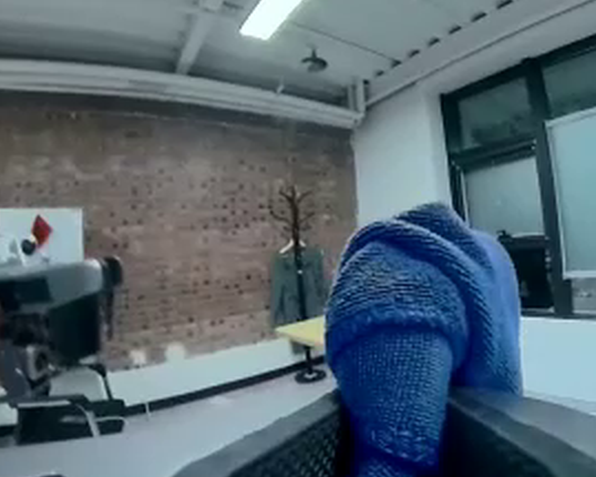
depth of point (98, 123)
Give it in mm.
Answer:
About 2687 mm from the camera.
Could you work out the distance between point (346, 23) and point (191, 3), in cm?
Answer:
Around 117.9 cm.
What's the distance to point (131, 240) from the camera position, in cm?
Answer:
Depth: 279.1 cm.
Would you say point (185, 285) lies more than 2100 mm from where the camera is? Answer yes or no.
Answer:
yes
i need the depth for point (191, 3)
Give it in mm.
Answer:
About 2138 mm.
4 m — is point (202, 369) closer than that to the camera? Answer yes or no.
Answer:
yes
